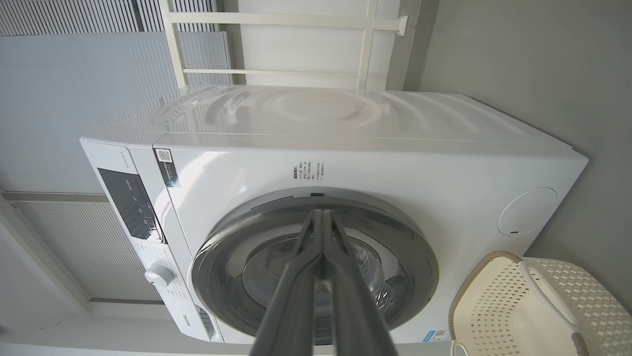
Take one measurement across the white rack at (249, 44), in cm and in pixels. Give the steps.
Real span ≈ 76.8 cm
Edge pixels: (168, 44), (371, 44)
Apparent span = 371 - 168 = 203 px
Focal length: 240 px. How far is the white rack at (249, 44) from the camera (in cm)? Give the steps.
Depth = focal length * real span / apparent span = 240 * 76.8 / 203 = 90.8 cm
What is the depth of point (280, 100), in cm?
52.6
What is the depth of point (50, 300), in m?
1.542
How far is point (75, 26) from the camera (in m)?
0.926
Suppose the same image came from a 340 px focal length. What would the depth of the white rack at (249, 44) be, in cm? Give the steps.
Depth = focal length * real span / apparent span = 340 * 76.8 / 203 = 128.6 cm
